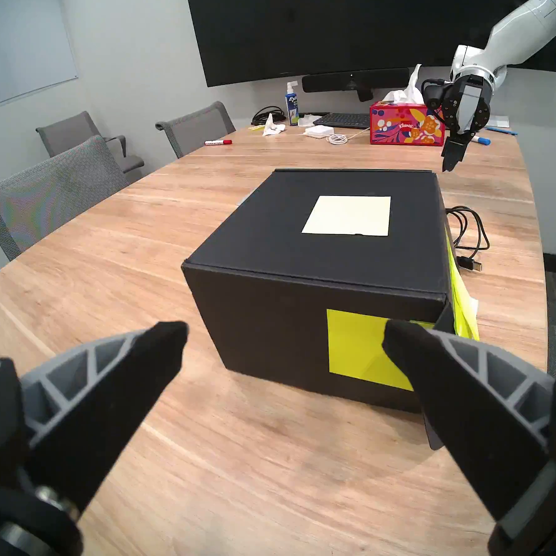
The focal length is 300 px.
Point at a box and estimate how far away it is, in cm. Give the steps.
Position in the image: (396, 123)
Edge pixels: (407, 144), (408, 103)
Apparent size = √((408 - 407)² + (144 - 103)²) = 41 px
Real size ≈ 12.0 cm
Distance = focal length · real size / apparent size = 300 · 12.0 / 41 = 87.8 cm
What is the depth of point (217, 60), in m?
1.455
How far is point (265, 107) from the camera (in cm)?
159.4
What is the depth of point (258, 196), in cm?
35.8
